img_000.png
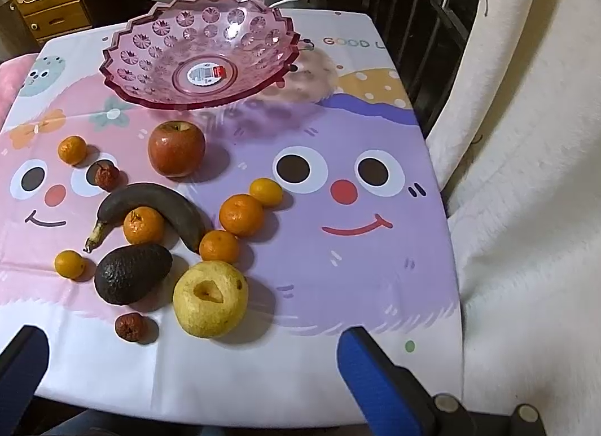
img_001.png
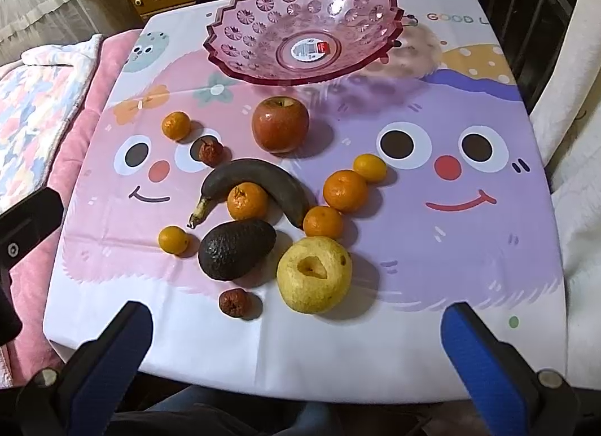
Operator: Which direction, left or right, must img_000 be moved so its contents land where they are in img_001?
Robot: right
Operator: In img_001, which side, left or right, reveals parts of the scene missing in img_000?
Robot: left
